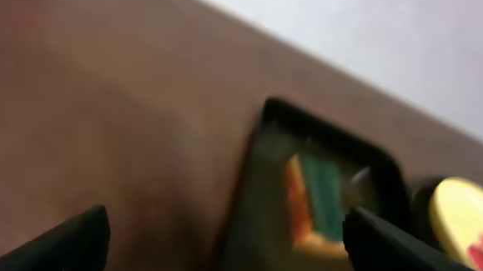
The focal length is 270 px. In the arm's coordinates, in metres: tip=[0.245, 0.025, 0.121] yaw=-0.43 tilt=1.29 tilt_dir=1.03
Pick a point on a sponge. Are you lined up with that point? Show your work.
Sponge: pixel (317, 199)
Going straight down, the gripper lands: below the picture
Gap right in the picture ≈ 0.130 m
Gap up in the picture ≈ 0.091 m
Picture right, in the arm's axes = (cos(yaw), sin(yaw)) = (cos(-0.43), sin(-0.43)) = (0.909, -0.417)
Picture up, in the arm's axes = (-sin(yaw), cos(yaw)) = (0.417, 0.909)
Move = gap right * picture right + gap up * picture up = 0.130 * (0.909, -0.417) + 0.091 * (0.417, 0.909) = (0.156, 0.029) m
Goal = tip + move = (0.245, 0.025) + (0.156, 0.029) = (0.401, 0.054) m
Length of the move = sqrt(0.156^2 + 0.029^2) = 0.159 m
Lined up (within 0.02 m)? 0.159 >= 0.02, so no
